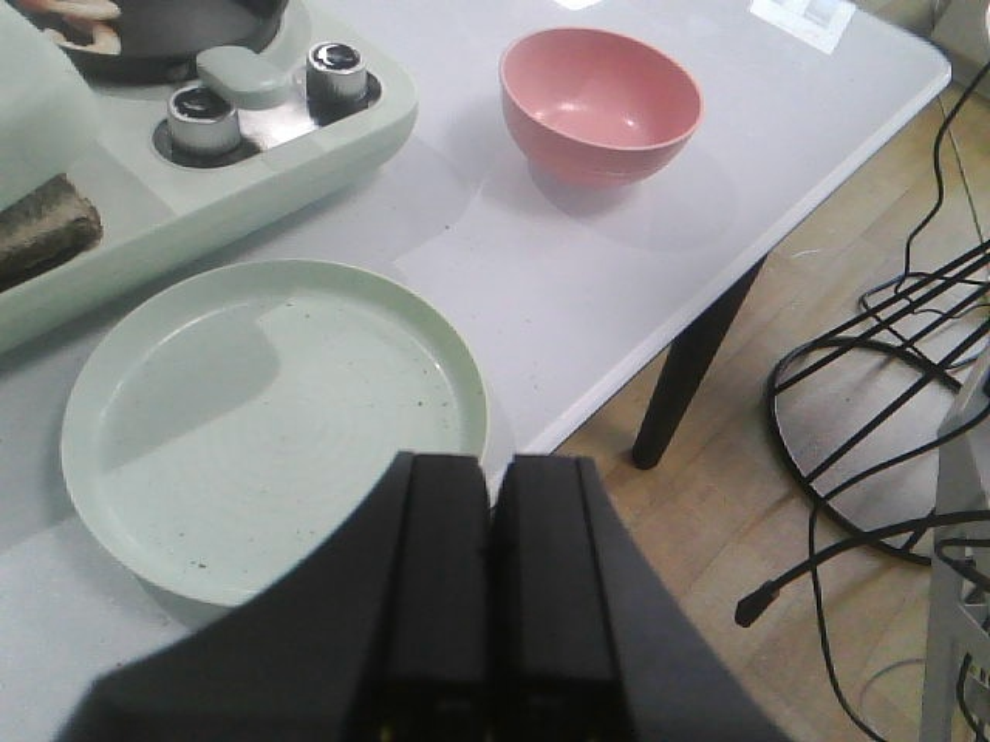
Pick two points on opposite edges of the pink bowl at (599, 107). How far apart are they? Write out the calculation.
Real size ≈ 13.3 cm
Opposite edges: (503, 106), (701, 106)
Apparent size = 701 − 503 = 198 px
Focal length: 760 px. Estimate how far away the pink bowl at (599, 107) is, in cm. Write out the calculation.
Depth = focal length × real size ÷ apparent size = 760 × 13.3 ÷ 198 = 51.1 cm
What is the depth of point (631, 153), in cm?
45.7
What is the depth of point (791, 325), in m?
1.626
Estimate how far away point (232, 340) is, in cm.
38.6
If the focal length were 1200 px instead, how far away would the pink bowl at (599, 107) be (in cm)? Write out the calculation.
Depth = focal length × real size ÷ apparent size = 1200 × 13.3 ÷ 198 = 80.6 cm
